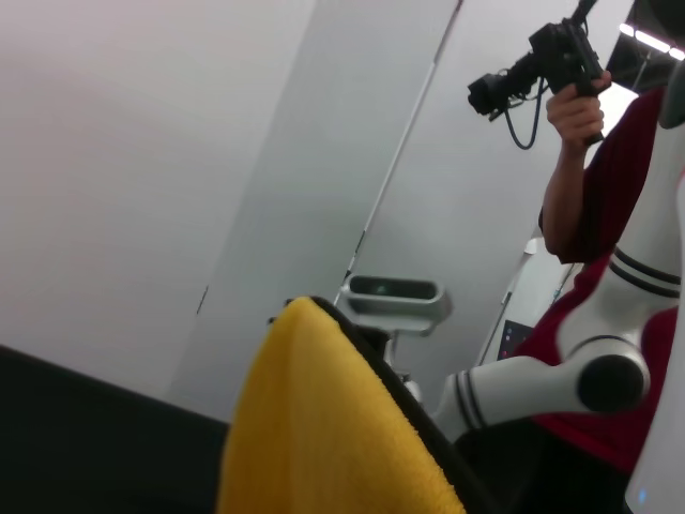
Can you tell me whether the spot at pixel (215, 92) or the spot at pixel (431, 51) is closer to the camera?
the spot at pixel (215, 92)
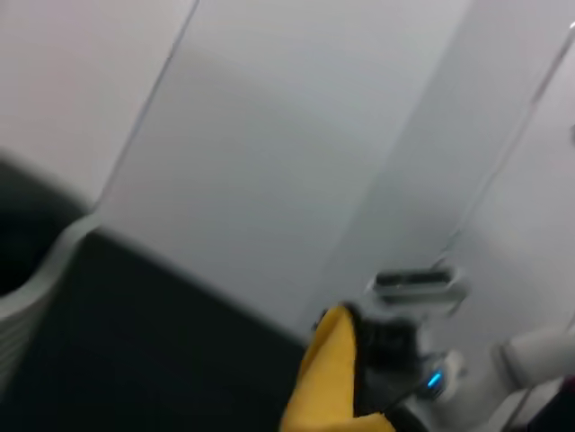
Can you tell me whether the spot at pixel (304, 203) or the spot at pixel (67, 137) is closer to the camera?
the spot at pixel (67, 137)
